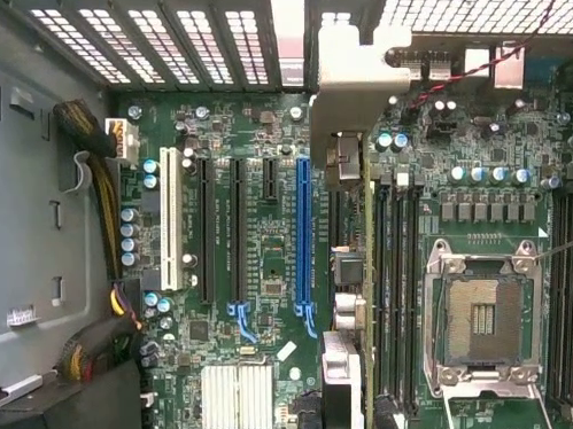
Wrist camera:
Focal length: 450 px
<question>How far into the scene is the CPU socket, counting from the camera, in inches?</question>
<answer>11.4</answer>
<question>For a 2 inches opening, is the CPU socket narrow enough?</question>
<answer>nope</answer>
